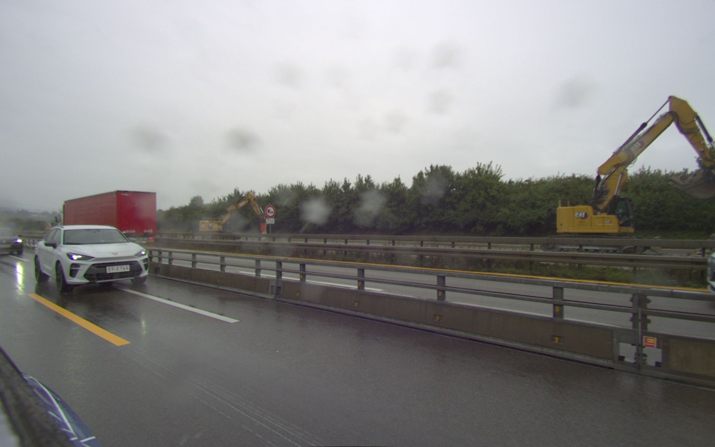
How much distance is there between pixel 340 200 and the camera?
49.8m

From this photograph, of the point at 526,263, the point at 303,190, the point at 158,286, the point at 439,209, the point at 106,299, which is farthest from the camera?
the point at 303,190

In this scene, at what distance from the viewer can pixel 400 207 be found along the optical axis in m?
45.0

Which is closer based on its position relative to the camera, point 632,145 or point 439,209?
point 632,145

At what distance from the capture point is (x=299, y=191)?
57.7 metres

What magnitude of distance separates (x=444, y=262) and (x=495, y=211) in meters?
25.2

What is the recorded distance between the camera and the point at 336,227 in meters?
51.4

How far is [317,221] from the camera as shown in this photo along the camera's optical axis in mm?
52658

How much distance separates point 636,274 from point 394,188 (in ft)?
118

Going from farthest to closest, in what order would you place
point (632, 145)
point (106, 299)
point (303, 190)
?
point (303, 190), point (632, 145), point (106, 299)

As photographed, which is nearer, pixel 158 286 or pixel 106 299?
pixel 106 299

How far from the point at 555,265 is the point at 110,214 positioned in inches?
1088

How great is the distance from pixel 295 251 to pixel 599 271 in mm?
13504

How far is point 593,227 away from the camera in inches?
819

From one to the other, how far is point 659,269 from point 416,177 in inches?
1344

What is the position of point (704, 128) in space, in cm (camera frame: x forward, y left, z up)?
(1871, -1772, 457)

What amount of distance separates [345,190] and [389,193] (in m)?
8.45

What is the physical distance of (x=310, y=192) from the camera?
5630 cm

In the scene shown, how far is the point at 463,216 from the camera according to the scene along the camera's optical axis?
3852 cm

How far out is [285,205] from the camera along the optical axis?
57532 millimetres

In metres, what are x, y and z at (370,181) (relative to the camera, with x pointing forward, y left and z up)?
(50.87, -2.51, 5.38)

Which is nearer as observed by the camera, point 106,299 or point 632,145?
point 106,299

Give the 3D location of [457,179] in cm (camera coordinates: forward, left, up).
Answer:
(4151, -1173, 465)
